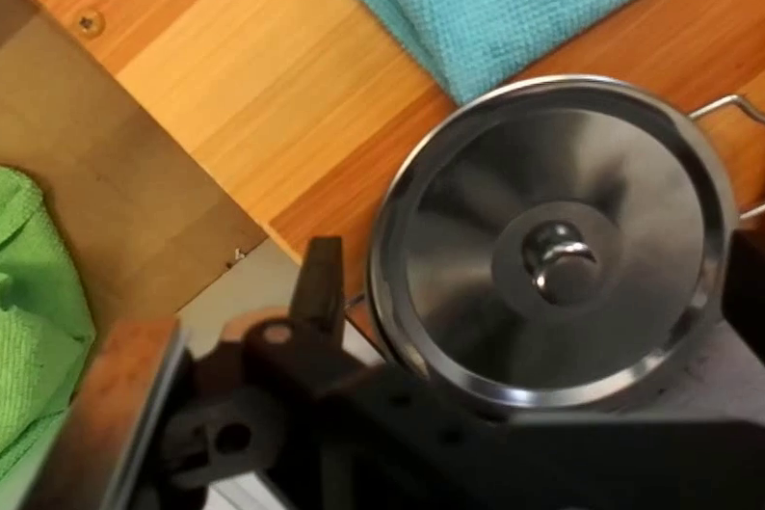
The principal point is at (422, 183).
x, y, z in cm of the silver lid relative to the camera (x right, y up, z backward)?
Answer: 4.1, -1.0, -20.9
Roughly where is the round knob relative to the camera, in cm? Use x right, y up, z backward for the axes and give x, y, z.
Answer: 4.3, -2.4, -21.1
